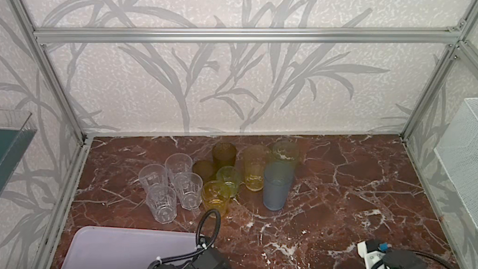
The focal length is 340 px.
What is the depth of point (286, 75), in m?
1.107
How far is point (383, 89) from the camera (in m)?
1.150
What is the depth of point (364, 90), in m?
1.152
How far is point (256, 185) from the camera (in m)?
1.070
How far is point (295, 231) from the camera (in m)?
0.998
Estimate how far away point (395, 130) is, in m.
1.282
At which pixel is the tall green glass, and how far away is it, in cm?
(287, 148), 122.6 cm
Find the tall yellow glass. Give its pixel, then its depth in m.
(254, 164), 1.014 m
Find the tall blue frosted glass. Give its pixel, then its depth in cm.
(277, 183), 100.0 cm
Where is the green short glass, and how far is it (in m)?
(229, 177), 1.063 m
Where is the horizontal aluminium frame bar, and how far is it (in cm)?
(46, 37), 96.2 cm
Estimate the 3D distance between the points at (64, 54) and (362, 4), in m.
0.867
